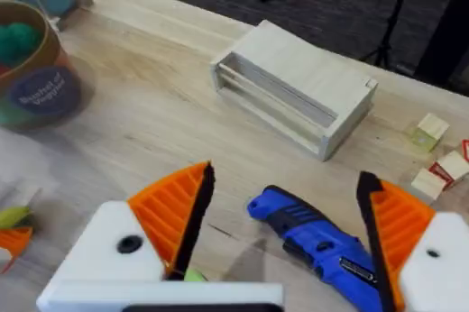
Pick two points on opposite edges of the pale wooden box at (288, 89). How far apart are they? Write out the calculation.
True size ≈ 12.0 cm
Edge pixels: (267, 124), (315, 47)
Size in the image = √((315 - 267)² + (124 - 47)²) = 91 px
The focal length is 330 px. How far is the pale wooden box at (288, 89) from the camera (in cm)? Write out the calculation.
Depth = focal length · true size / size in the image = 330 · 12.0 / 91 = 43.5 cm
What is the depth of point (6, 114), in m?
0.381
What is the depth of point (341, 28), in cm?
185.1
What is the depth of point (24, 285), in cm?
33.3
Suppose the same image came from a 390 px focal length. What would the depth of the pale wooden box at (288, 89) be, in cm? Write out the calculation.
Depth = focal length · true size / size in the image = 390 · 12.0 / 91 = 51.4 cm
